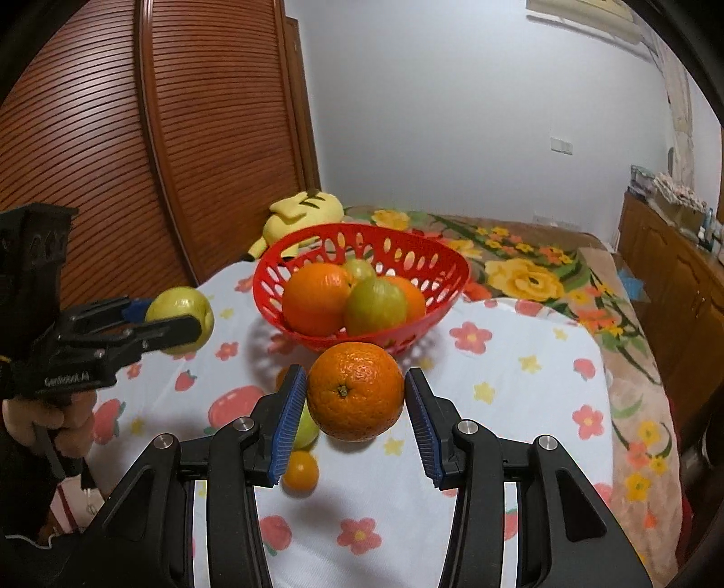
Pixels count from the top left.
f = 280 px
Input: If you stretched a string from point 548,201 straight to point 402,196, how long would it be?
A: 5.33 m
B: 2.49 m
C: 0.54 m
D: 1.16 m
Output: D
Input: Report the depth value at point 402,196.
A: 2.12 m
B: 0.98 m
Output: A
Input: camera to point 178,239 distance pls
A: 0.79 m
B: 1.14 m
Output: A
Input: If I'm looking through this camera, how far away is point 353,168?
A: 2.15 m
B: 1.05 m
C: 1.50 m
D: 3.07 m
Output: A
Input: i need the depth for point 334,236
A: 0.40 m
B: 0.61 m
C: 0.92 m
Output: A
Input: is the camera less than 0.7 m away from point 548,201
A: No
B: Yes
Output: A
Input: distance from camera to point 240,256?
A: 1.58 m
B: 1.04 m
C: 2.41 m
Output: B
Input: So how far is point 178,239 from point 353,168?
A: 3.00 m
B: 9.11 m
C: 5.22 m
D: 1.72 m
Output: D
